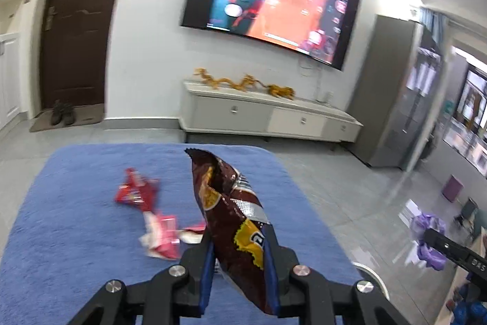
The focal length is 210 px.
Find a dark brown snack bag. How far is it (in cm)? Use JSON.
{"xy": [232, 210], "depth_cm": 10.1}
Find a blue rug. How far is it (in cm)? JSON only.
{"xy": [72, 240], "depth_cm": 23.2}
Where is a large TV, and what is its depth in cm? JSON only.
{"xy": [253, 9], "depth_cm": 118.6}
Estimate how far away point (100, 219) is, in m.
0.280
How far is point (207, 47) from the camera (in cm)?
133.5
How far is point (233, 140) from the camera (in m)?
1.695
